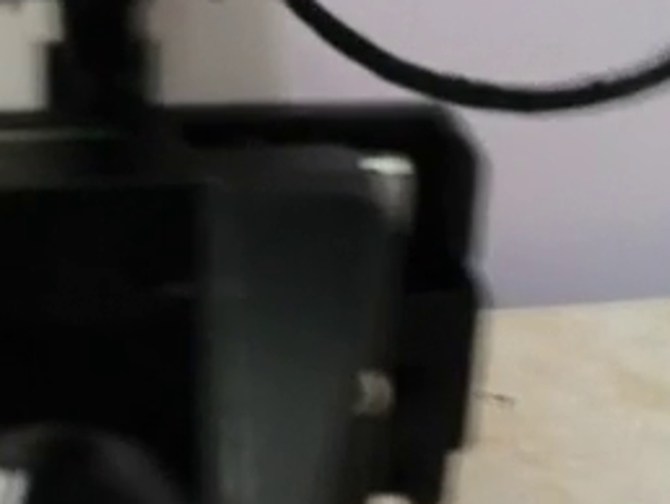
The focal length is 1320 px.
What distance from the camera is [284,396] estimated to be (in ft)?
0.44

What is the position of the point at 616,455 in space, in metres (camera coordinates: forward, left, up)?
(0.653, -0.139, -0.100)

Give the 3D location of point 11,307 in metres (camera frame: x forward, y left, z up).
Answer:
(0.150, 0.037, -0.007)

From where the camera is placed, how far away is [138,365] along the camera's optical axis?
0.15 meters

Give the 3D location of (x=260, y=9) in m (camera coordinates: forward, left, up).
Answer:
(0.179, 0.010, 0.033)

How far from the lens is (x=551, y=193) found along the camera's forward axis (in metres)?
0.80

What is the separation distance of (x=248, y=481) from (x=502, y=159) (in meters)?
0.67

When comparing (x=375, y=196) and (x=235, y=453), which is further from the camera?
(x=375, y=196)

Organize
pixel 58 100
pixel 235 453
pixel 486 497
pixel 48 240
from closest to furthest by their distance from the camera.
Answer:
pixel 235 453
pixel 48 240
pixel 58 100
pixel 486 497

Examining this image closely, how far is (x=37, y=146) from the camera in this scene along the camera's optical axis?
161mm

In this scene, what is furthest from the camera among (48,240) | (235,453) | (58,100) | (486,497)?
(486,497)

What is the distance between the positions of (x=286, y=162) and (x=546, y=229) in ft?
2.19

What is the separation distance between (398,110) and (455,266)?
2.2cm

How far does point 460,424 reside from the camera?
0.625ft

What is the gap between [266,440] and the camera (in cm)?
13.1

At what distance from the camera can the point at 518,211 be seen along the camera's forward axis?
0.81 meters

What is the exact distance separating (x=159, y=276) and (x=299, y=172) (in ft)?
0.07

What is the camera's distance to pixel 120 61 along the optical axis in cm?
16.9

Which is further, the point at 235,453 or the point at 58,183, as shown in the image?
the point at 58,183

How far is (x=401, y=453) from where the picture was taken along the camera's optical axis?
7.52 inches

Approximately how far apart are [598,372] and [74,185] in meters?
0.59

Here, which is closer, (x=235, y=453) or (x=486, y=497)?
(x=235, y=453)
